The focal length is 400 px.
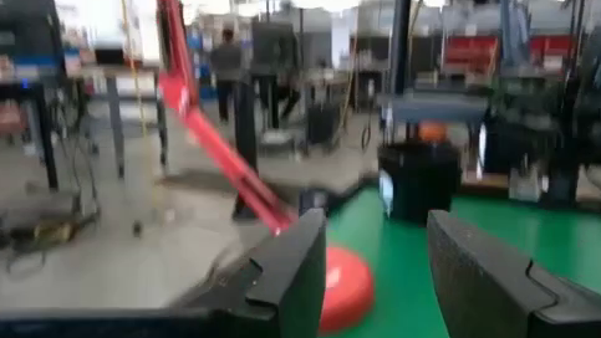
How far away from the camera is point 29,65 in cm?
292.9

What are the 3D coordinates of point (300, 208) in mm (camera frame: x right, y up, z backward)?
(2, -72, -751)

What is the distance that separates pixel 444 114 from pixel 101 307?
1.788 metres

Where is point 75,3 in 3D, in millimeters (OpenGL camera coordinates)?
(-2315, 1722, -4343)

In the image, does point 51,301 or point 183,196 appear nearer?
point 51,301

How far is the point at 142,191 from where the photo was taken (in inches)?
142.69

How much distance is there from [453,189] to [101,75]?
12.328 feet

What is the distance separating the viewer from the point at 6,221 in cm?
291.7

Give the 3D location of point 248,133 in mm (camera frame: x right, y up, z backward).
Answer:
(-366, 256, -2944)

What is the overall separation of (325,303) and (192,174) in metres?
3.818

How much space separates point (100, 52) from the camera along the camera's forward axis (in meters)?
3.771

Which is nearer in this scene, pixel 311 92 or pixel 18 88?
pixel 18 88

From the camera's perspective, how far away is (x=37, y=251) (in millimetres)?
2596

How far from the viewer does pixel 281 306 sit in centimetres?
6.0

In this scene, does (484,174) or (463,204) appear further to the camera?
(484,174)

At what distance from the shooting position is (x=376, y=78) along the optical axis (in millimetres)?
5506

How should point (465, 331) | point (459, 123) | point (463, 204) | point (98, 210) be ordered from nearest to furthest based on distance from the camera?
1. point (465, 331)
2. point (463, 204)
3. point (459, 123)
4. point (98, 210)

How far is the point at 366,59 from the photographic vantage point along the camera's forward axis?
5382mm

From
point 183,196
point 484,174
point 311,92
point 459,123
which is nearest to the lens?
point 484,174

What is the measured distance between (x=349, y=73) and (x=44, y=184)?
3.630 m

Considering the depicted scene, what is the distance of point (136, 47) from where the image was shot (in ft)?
12.570

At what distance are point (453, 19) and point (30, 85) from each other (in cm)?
383.6

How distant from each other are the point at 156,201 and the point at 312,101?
2.363 m
